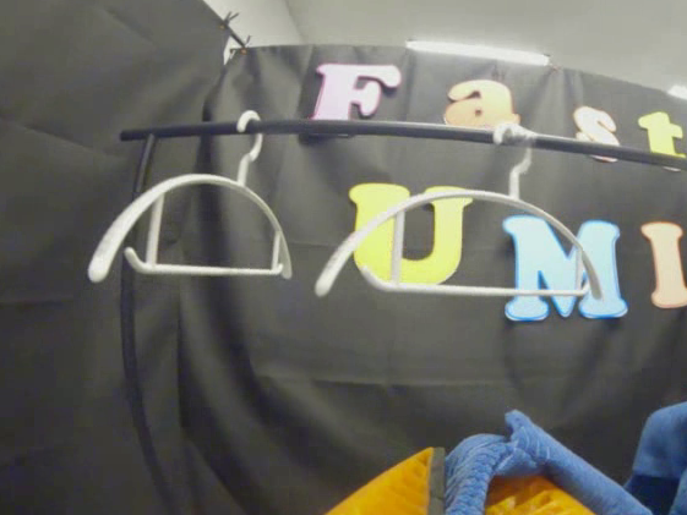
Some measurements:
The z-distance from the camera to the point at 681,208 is 0.91 m.
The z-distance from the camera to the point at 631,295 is 0.87 m.
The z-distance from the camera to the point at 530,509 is 0.08 m.
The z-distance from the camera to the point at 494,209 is 1.04 m.
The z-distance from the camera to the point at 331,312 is 1.00 m.
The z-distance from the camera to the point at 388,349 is 0.94 m.
